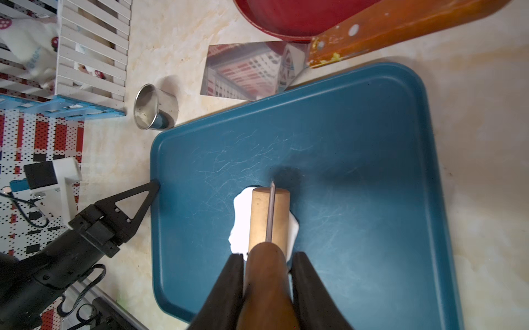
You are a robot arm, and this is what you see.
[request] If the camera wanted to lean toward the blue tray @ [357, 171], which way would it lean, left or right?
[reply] right
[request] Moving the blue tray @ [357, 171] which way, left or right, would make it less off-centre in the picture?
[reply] left
